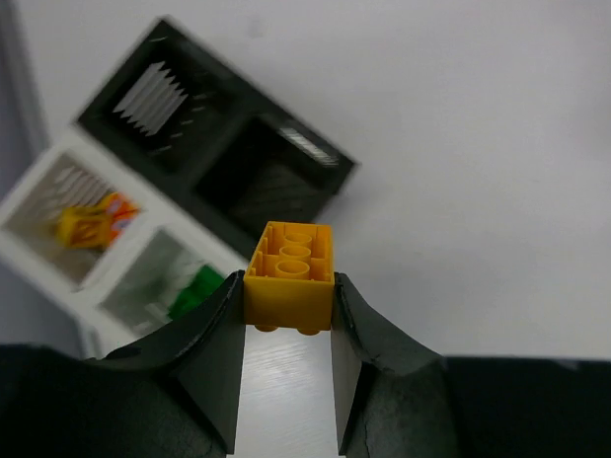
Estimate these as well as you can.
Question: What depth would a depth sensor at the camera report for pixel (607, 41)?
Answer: 424 millimetres

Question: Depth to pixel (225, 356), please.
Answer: 101 millimetres

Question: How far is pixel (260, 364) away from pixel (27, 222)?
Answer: 248 millimetres

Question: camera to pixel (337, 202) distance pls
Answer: 413 millimetres

